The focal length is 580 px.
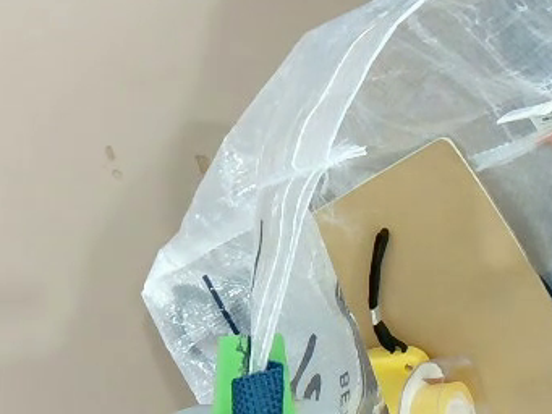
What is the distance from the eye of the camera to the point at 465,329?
0.747ft

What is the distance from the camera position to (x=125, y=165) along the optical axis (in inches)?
14.40

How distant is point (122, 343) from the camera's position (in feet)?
1.123

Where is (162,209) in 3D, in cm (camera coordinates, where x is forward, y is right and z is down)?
(36.6, -7.2, 0.1)

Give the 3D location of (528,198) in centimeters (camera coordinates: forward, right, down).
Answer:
(20.7, 9.5, -0.4)

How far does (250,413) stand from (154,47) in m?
0.323

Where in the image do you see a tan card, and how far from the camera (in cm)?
(460,291), 22.2 cm

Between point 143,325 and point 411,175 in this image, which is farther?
point 143,325

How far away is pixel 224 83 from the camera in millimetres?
393

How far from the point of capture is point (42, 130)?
0.357m

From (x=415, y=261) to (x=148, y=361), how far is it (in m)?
0.193

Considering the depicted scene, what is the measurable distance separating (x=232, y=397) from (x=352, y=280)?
0.131m

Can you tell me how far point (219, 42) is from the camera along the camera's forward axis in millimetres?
398

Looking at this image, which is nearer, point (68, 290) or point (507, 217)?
point (507, 217)

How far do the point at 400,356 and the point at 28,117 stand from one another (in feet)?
0.900

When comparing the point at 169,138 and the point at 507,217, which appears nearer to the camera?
the point at 507,217

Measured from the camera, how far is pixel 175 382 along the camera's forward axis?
0.345 meters

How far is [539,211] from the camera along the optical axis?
0.680ft
